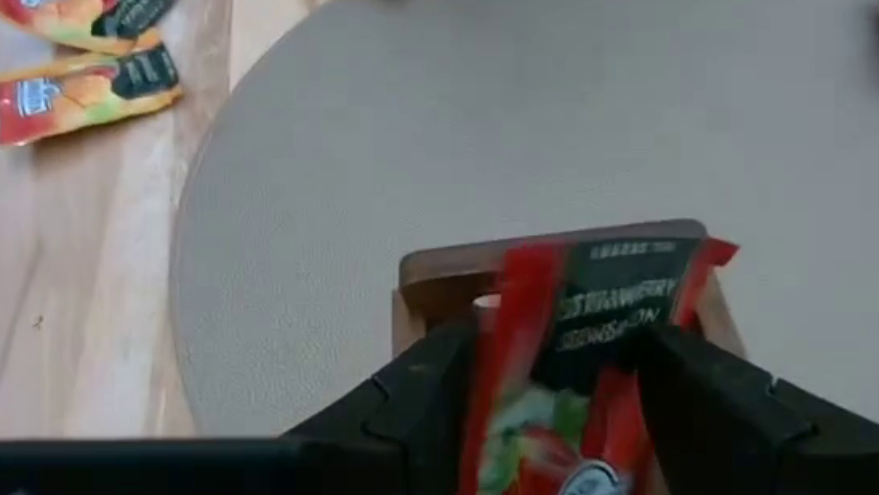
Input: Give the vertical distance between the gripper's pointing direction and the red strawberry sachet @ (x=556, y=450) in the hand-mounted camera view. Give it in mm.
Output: 14 millimetres down
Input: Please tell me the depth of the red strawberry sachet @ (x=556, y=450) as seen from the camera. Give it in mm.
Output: About 97 millimetres
